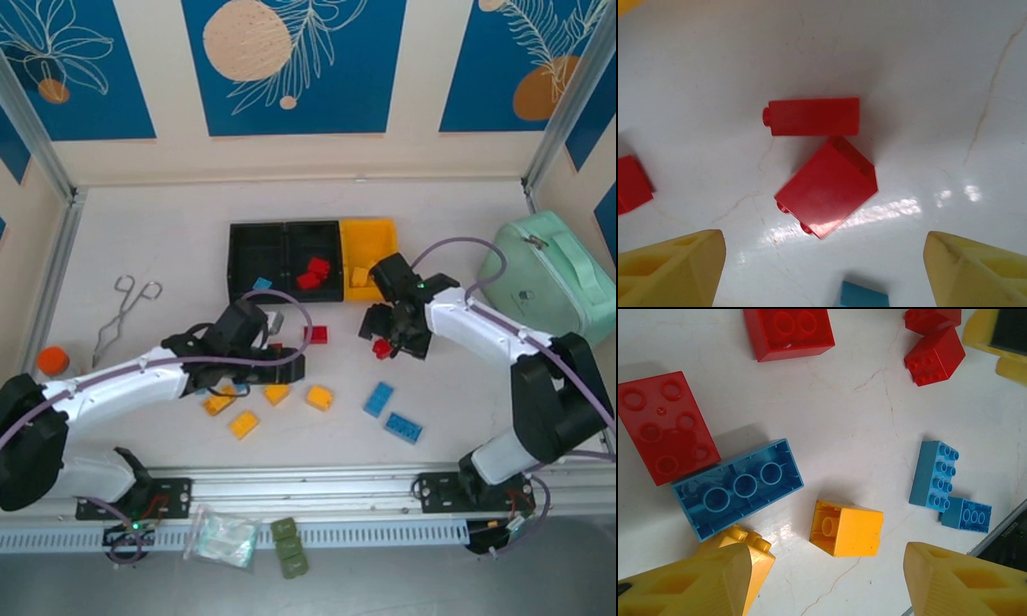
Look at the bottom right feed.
Operator: To line the hand up with the red brick at (666,427), how far left or right, and how far up or down?
A. 8 centimetres right, then 4 centimetres down
B. 8 centimetres right, then 4 centimetres up
C. 8 centimetres left, then 4 centimetres up
D. 8 centimetres left, then 4 centimetres down
Robot: C
Operator: How far are the tips of the gripper jaws from the small yellow brick at (847,529)?
A. 15 centimetres
B. 7 centimetres
Robot: B
Operator: How far must the jaws travel forward to reach the level of the red brick at (666,427)?
A. 4 centimetres
B. 12 centimetres
C. 7 centimetres
Robot: A
Operator: Give the along-axis distance from the fingertip plane to the upturned blue brick at (740,488).
A. 16 centimetres
B. 9 centimetres
C. 5 centimetres
D. 30 centimetres
Robot: C
Operator: How far left or right of the fingertips is the upturned blue brick at (740,488)?
A. 5 centimetres left
B. 5 centimetres right
Robot: A
